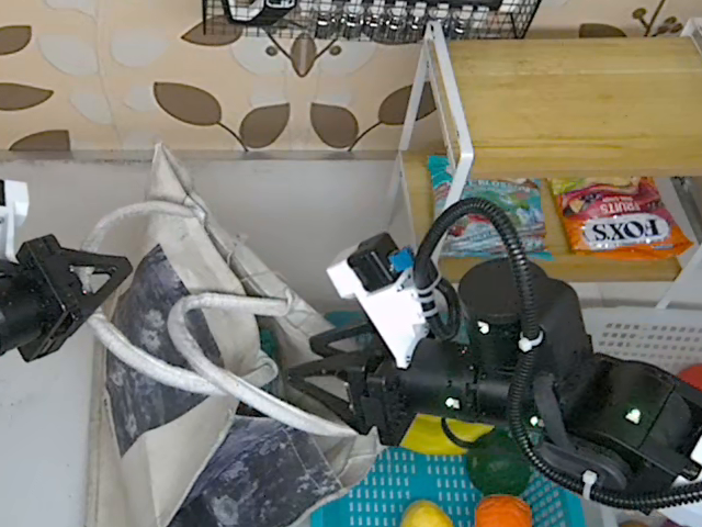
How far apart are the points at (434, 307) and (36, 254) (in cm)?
29.7
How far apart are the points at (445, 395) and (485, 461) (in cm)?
34.1
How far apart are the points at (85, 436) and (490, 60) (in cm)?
62.1
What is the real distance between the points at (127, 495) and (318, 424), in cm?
25.7
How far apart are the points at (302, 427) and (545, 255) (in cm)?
38.6
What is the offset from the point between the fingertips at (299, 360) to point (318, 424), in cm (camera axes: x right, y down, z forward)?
1.6, 5.4, 0.7
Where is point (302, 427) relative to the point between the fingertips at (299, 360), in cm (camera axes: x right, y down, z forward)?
0.2, 5.7, 0.7
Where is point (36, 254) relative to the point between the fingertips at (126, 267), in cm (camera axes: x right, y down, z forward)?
-5.3, -1.3, -9.3
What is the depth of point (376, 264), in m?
0.57
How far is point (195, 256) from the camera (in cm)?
80.1
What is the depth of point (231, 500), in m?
0.79
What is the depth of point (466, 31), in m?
0.90
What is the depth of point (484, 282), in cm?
52.6
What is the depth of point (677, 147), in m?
0.78
